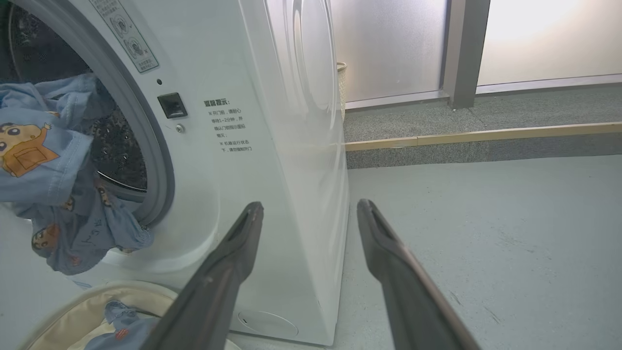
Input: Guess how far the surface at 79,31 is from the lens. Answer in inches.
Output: 7.8in
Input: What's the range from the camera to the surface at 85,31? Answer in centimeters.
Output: 19.9cm
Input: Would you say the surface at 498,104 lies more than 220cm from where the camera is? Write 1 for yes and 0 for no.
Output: 0
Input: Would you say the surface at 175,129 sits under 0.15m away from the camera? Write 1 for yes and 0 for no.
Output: 0
